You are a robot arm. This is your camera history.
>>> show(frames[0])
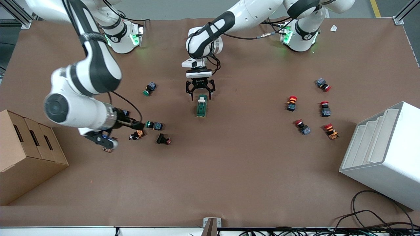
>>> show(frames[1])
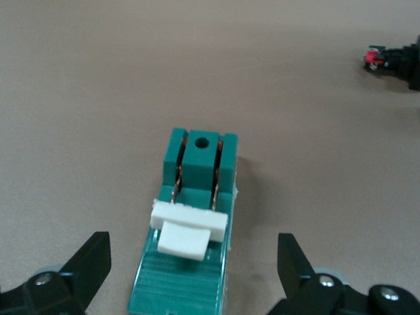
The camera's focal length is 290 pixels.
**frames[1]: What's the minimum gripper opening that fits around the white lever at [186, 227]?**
2.4 centimetres.

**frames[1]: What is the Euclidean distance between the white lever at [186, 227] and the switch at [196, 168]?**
3.5 centimetres.

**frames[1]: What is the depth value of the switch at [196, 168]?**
16.0 centimetres.

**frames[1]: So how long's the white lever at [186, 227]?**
3.7 centimetres.

